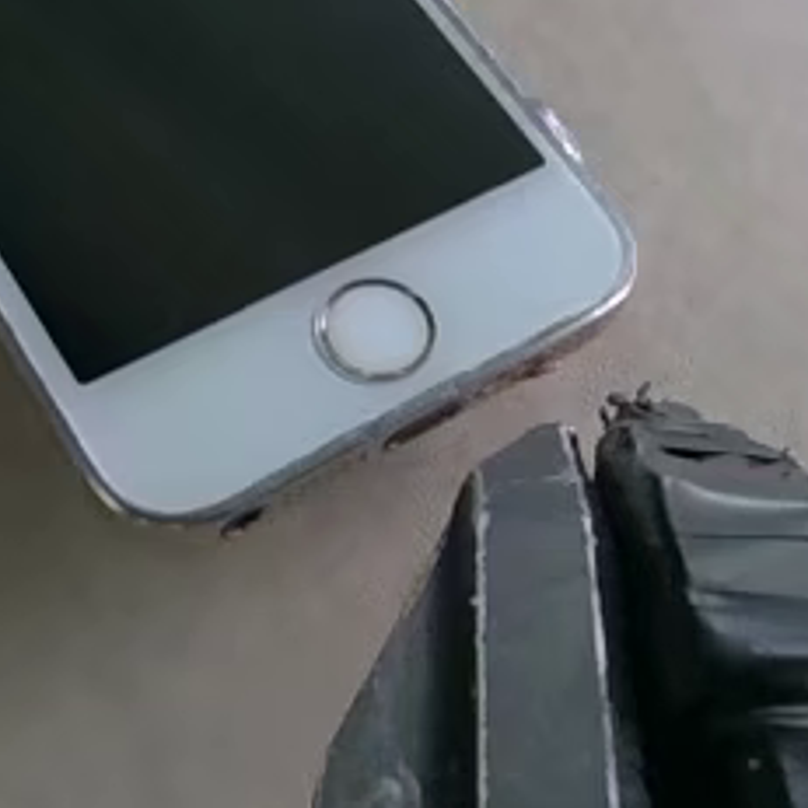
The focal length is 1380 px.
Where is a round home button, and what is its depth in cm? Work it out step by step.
Position in the image: (372, 334)
Edges: (316, 330), (431, 330)
Size in pixels = 431 - 316 = 115 px
Actual size ≈ 1.1 cm
Depth = focal length × actual size / size in pixels = 1380 × 1.1 / 115 = 13.2 cm
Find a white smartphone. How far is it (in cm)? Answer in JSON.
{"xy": [253, 211], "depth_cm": 13.3}
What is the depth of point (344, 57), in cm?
14.4
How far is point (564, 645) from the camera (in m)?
0.07
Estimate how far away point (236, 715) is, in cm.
12.3
